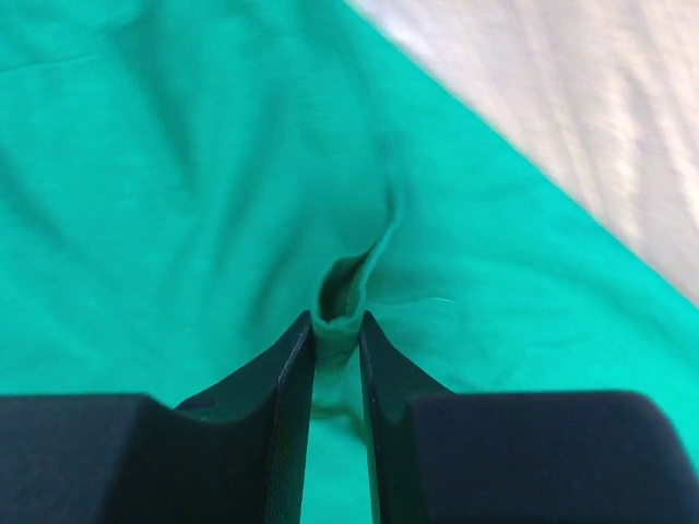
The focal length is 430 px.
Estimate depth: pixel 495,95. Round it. around 17 centimetres
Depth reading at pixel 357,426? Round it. around 18 centimetres
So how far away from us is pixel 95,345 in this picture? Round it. around 17 centimetres
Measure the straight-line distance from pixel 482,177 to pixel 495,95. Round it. around 3 centimetres
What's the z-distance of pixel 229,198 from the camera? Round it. around 16 centimetres
